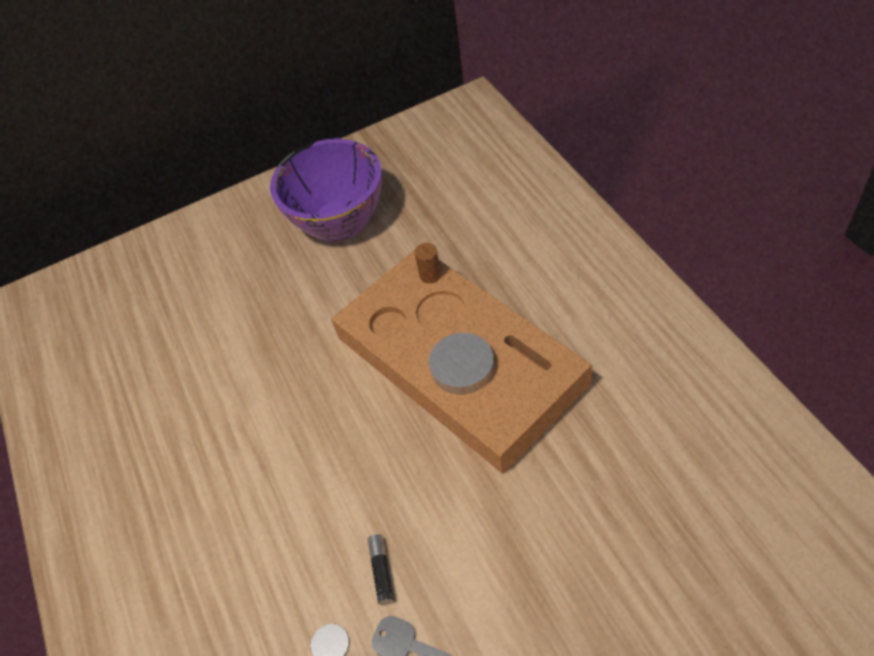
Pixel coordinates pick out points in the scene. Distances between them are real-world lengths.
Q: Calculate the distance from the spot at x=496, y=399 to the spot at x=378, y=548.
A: around 128 millimeters
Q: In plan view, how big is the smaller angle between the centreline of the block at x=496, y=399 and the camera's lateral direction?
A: around 45°
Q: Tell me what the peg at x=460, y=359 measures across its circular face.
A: around 46 millimeters
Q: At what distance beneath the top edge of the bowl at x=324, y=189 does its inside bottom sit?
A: around 50 millimeters
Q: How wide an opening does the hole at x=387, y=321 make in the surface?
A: around 28 millimeters
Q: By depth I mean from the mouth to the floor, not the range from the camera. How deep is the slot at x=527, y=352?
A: around 15 millimeters
